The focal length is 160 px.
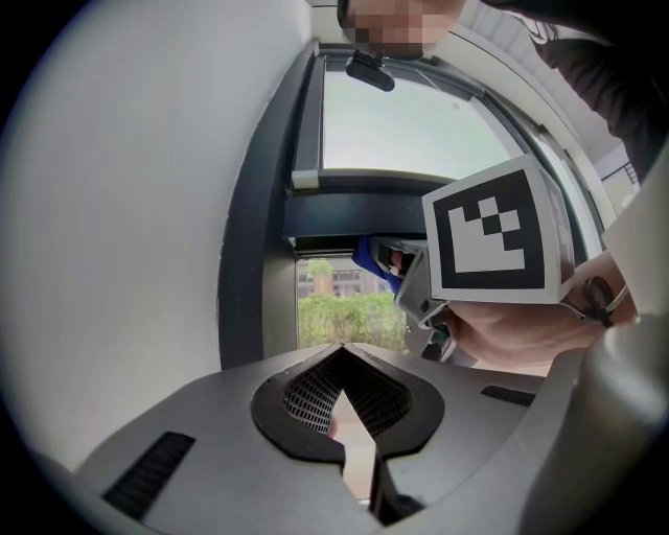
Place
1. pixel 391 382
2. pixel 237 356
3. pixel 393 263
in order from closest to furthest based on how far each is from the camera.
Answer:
pixel 391 382 → pixel 237 356 → pixel 393 263

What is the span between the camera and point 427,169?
12.07 inches

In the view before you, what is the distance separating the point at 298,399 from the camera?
0.06 meters

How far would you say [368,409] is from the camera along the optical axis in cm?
7.4

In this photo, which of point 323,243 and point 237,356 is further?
point 323,243

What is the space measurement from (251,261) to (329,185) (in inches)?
5.36

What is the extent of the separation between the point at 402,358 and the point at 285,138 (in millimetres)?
275

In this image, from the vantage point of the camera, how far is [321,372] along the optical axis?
8.0cm

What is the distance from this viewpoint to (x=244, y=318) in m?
0.12

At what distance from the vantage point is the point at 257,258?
0.433 ft

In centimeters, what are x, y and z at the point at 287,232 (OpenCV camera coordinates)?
(-6.5, -4.0, 18.7)

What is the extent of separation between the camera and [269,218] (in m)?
0.15

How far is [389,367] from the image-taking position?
71mm

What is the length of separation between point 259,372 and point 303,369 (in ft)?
0.07

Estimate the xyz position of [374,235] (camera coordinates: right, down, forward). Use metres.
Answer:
(0.044, -0.037, 0.196)

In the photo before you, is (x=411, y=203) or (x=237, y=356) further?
(x=411, y=203)

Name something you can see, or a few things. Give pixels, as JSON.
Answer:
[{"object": "blue cloth", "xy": [364, 251]}]
